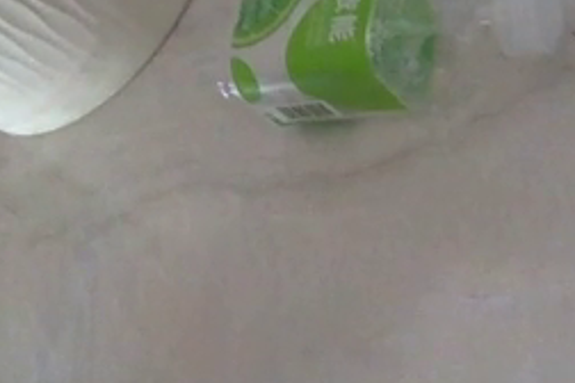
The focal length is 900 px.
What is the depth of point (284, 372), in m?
0.39
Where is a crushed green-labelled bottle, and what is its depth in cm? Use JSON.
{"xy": [334, 46], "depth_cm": 37.1}
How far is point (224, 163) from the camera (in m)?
0.46
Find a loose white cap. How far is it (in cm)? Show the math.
Location: (528, 14)
Endpoints: (489, 18), (562, 11)
Span in pixels = √((562 - 489)² + (18 - 11)²) = 73 px
Actual span ≈ 2.9 cm
Depth = focal length × actual span / span in pixels = 900 × 2.9 / 73 = 35.8 cm
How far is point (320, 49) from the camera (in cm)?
37.5
